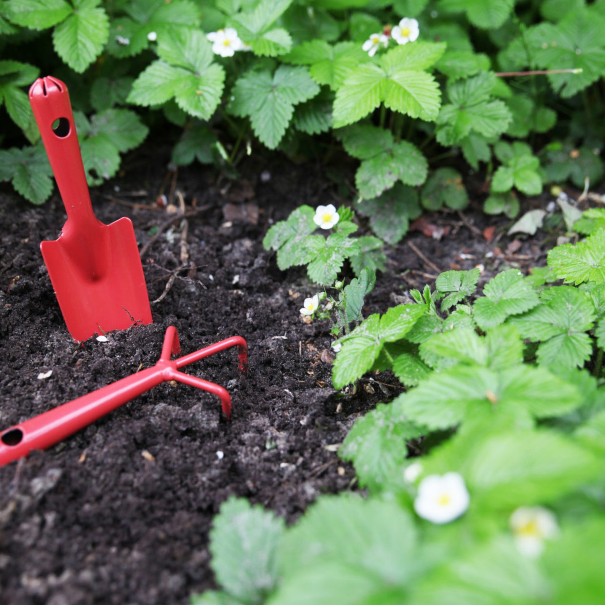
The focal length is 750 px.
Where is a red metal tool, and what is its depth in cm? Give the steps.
Position in the image: (84, 239)
Opposite edges: (42, 79), (111, 328)
Apparent size = sqrt((111 - 42)^2 + (328 - 79)^2) = 258 px
True size: about 17.4 cm
Distance from the camera = focal length * true size / apparent size = 750 * 17.4 / 258 = 50.6 cm
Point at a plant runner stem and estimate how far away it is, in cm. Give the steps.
Position in the image: (538, 73)
Opposite edges: (495, 74), (582, 71)
Apparent size = sqrt((582 - 495)^2 + (74 - 71)^2) = 87 px
True size: about 7.6 cm
Distance from the camera = focal length * true size / apparent size = 750 * 7.6 / 87 = 65.5 cm
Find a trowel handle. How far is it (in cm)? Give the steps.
Position in the image: (62, 147)
Opposite edges: (43, 78), (84, 227)
Apparent size = sqrt((84 - 43)^2 + (227 - 78)^2) = 155 px
True size: about 9.5 cm
Distance from the camera = focal length * true size / apparent size = 750 * 9.5 / 155 = 46.0 cm
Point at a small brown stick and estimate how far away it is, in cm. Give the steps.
Position in the image: (183, 262)
Opposite edges: (159, 302), (179, 192)
Apparent size = sqrt((179 - 159)^2 + (302 - 192)^2) = 112 px
True size: about 8.8 cm
Distance from the camera = focal length * true size / apparent size = 750 * 8.8 / 112 = 58.9 cm
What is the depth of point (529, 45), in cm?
69.1
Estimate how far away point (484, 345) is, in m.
0.413
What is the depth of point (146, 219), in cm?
64.3
